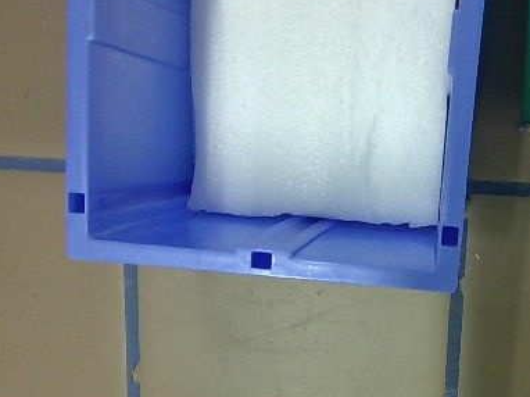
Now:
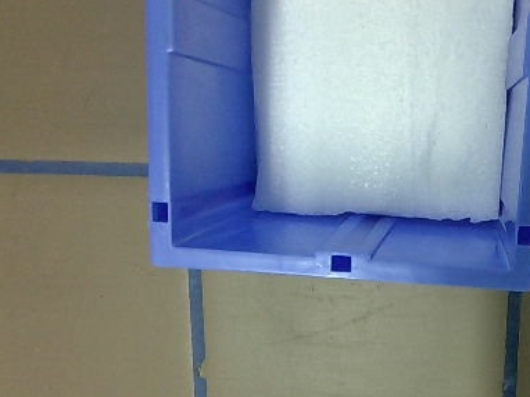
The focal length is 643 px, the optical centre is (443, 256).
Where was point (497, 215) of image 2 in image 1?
[435, 221]
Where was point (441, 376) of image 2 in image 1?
[381, 385]
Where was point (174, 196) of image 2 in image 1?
[92, 187]
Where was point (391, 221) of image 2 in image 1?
[329, 223]
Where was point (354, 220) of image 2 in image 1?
[290, 221]
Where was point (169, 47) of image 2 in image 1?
[90, 35]
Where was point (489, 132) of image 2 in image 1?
[428, 136]
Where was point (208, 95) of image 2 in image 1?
[137, 88]
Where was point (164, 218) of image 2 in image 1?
[81, 209]
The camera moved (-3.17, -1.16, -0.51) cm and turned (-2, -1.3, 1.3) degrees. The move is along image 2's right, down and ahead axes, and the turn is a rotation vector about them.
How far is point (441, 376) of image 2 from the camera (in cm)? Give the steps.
In image 1: (381, 385)
Lens distortion: small
Without the rotation = (381, 385) rotated by (2, 1.3, -1.3) degrees = (399, 363)
Disparity in x = 399 - 441 = -42 px
Pixels from centre = 399 - 443 = -44 px
Depth = (focal length * move right - pixels from centre * move ahead) / disparity = (643 * (-3.17) - (-44) * (-0.51)) / (-42) = (-2038.31 - 22.44) / (-42) = -2060.75 / (-42) = 49.1 cm
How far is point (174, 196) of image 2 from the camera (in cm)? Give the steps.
In image 1: (92, 187)
Lens distortion: small
Without the rotation = (92, 187) rotated by (2, 1.3, -1.3) degrees = (108, 173)
Disparity in x = 108 - 174 = -66 px
Pixels from centre = 108 - 443 = -335 px
Depth = (focal length * move right - pixels from centre * move ahead) / disparity = (643 * (-3.17) - (-335) * (-0.51)) / (-66) = (-2038.31 - 170.85) / (-66) = -2209.16 / (-66) = 33.5 cm
